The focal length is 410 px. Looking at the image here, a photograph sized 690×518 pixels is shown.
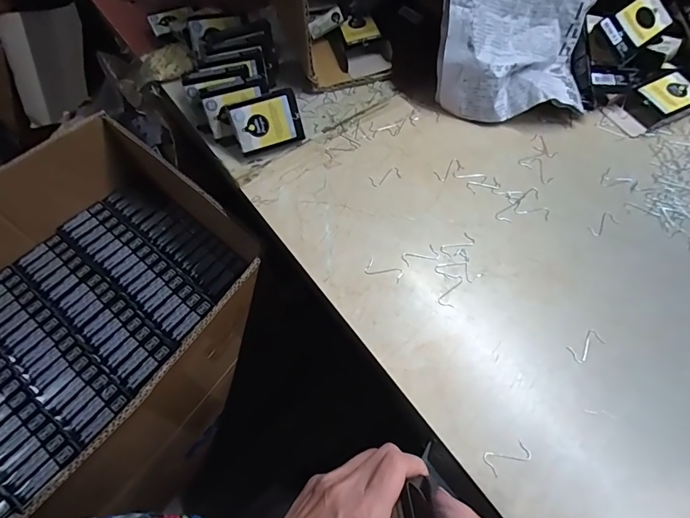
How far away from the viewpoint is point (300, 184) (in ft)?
1.465

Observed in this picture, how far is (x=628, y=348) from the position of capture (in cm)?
36.2

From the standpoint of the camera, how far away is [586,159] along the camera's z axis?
0.467m

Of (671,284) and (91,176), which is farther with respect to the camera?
(91,176)

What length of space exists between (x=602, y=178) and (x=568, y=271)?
13.5 cm

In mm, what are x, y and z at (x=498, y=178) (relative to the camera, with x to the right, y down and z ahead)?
(167, -87, 450)

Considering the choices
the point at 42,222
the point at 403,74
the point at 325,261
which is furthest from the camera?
the point at 42,222

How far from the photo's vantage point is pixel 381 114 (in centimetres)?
49.9

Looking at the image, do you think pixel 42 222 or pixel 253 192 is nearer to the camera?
pixel 253 192

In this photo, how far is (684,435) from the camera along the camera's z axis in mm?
328

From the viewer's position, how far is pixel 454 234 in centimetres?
41.7

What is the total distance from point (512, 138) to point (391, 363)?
11.97 inches

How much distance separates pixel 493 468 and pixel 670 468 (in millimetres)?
136

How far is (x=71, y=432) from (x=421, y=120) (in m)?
0.553

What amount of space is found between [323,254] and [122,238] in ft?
1.194

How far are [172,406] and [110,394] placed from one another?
10.9 centimetres

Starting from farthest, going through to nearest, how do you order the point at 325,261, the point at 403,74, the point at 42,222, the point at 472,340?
the point at 42,222
the point at 403,74
the point at 325,261
the point at 472,340

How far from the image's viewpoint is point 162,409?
0.428 m

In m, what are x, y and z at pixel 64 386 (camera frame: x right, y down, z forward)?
(-0.345, 0.157, 0.510)

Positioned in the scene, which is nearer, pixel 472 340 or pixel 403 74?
pixel 472 340

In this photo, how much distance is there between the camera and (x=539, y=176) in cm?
45.3

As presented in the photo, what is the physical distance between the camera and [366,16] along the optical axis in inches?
21.25

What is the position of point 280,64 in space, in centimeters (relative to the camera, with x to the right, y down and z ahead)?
(-8.4, -25.3, 53.8)
